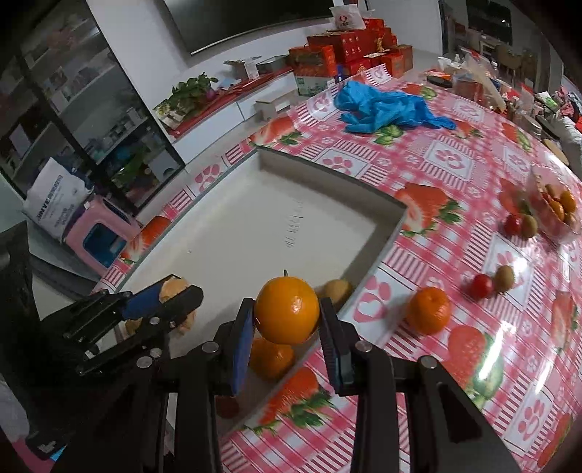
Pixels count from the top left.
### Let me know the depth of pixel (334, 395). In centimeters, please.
14.7 cm

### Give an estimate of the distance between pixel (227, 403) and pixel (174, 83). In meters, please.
1.781 m

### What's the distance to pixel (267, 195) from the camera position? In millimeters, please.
268 mm

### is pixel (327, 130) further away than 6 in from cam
yep

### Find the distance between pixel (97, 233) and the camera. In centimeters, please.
102.9 cm

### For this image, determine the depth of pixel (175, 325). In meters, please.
0.131 m

